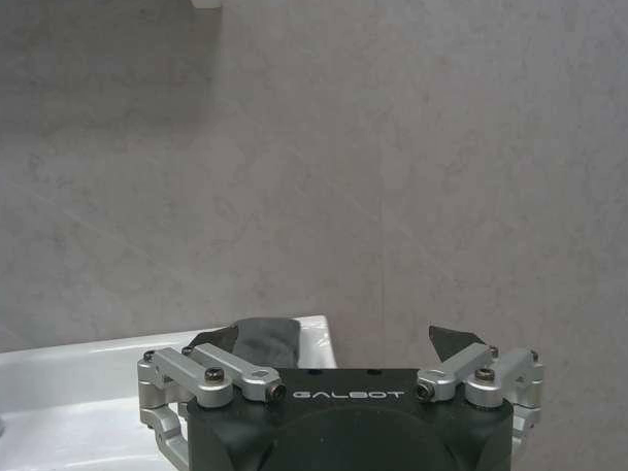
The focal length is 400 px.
Who's closer to the camera, the surface at (434, 268) or the surface at (70, 83)?
Answer: the surface at (70, 83)
What's the z-distance of the surface at (71, 121) from the camera (mm)?
Answer: 416 mm
When you look at this picture and think about how far things are from the camera, which would you say is nearer, the surface at (620, 198) or the surface at (21, 44)?
Answer: the surface at (21, 44)
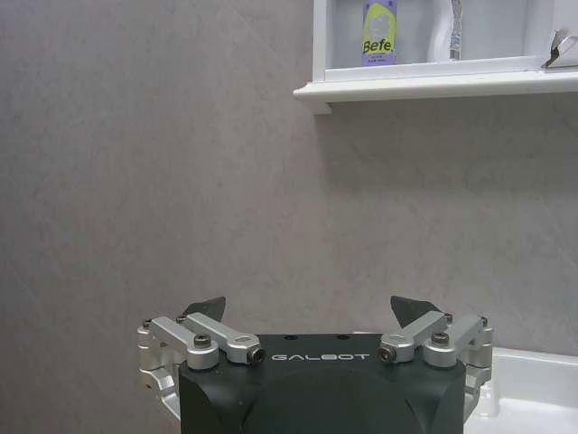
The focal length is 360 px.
Who's closer to the camera, the surface at (321, 37) or the surface at (304, 310)?
Answer: the surface at (321, 37)
What's the z-distance of the surface at (241, 325) from the camera (mm)?
Answer: 674 mm
When you look at this picture and think about how far things are from the camera, which would you say is nearer, the surface at (174, 59) or the surface at (386, 146)?
Answer: the surface at (386, 146)
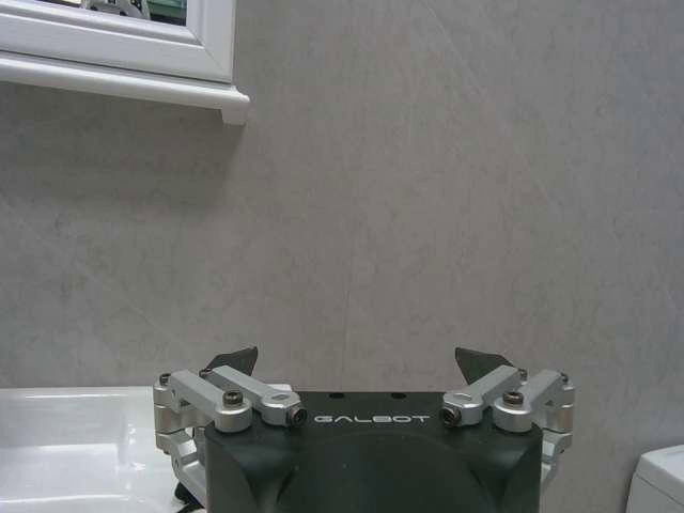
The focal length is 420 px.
Who's closer to the camera, the surface at (650, 171) or the surface at (266, 237)?
Answer: the surface at (266, 237)
What's the z-distance of the surface at (192, 151) from the camera (mm)?
Answer: 528 mm
When you look at this picture and think about how far things are from the camera, which would you say is nearer, the surface at (573, 276) or the surface at (409, 20)?
Answer: the surface at (409, 20)
